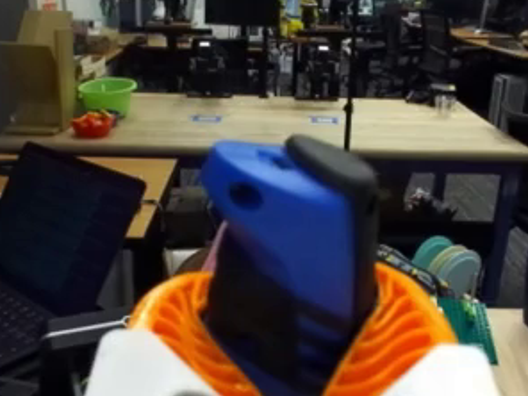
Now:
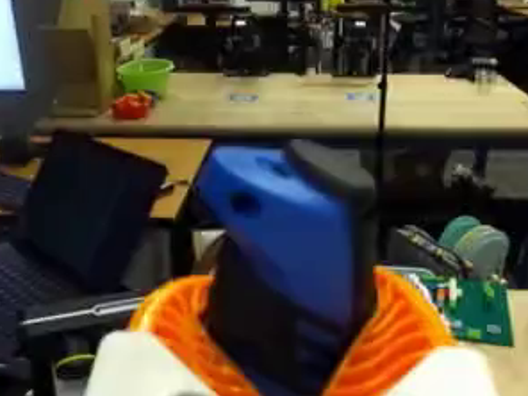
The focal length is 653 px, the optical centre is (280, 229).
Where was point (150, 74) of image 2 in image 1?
[113, 93]
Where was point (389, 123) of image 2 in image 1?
[354, 146]
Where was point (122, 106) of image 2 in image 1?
[83, 124]
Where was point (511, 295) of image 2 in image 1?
[490, 313]
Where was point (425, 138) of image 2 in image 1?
[389, 160]
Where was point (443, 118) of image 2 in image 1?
[406, 142]
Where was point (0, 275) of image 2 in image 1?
out of view
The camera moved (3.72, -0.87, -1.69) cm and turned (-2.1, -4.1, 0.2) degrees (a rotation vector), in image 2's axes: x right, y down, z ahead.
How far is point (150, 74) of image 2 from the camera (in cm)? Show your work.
In image 1: (113, 93)
Lens distortion: small
Without the rotation = (113, 93) rotated by (2.1, 4.1, -0.2) degrees = (160, 71)
Shift in x = 160 − 150 = 10 px
Pixels from centre = 160 − 280 = -120 px
Depth = (focal length × move right − pixels from centre × move ahead) / shift = (653 × 3.72 − (-120) × (-1.69)) / 10 = (2429.16 − 202.8) / 10 = 2226.36 / 10 = 222.6 cm
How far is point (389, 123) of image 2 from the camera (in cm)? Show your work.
In image 1: (354, 146)
Lens distortion: small
Without the rotation = (354, 146) rotated by (2.1, 4.1, -0.2) degrees = (402, 120)
Shift in x = 402 − 389 = 13 px
Pixels from centre = 402 − 280 = 122 px
Depth = (focal length × move right − pixels from centre × move ahead) / shift = (653 × 3.72 − 122 × (-1.69)) / 13 = (2429.16 − (-206.18)) / 13 = 2635.34 / 13 = 202.7 cm
